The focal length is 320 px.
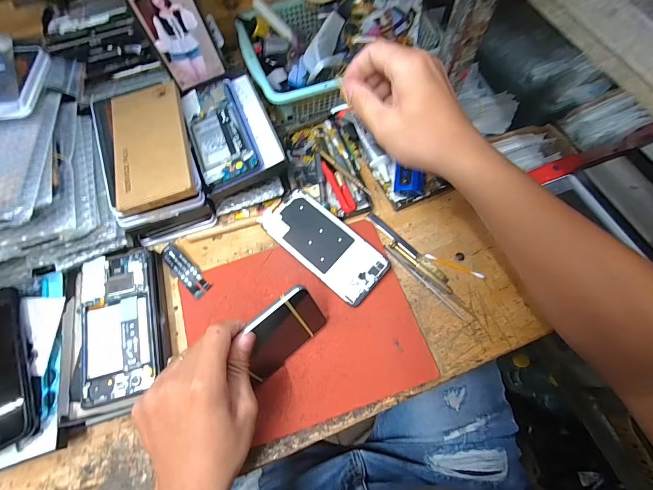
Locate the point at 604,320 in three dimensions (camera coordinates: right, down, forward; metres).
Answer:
(0.217, 0.059, 0.247)

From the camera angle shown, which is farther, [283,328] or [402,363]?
[283,328]

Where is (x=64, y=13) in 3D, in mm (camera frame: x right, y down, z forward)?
(-307, -271, 372)

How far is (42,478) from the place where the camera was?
32.1 cm

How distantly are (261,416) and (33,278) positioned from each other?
31.9 centimetres

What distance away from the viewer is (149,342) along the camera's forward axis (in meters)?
0.344

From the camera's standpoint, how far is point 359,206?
0.424 metres

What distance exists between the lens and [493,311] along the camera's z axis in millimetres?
369

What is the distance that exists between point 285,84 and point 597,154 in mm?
491

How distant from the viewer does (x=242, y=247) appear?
41.5 centimetres

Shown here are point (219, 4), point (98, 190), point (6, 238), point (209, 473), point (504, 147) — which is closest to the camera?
point (209, 473)

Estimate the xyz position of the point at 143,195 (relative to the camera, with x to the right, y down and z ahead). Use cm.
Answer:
(-19.5, -5.3, 34.0)

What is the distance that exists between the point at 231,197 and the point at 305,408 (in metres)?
0.267

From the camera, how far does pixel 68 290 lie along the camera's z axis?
1.241 feet

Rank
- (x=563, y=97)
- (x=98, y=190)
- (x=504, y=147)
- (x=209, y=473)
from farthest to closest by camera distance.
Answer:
(x=563, y=97), (x=504, y=147), (x=98, y=190), (x=209, y=473)

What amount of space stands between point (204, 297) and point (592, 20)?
446 millimetres

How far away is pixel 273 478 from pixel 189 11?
63.7 centimetres

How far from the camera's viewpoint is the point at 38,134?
0.336 meters

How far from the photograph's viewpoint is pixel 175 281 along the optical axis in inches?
15.62

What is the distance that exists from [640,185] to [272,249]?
0.514 metres

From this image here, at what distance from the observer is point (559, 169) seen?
0.467 meters

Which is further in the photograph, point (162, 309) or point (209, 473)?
point (162, 309)
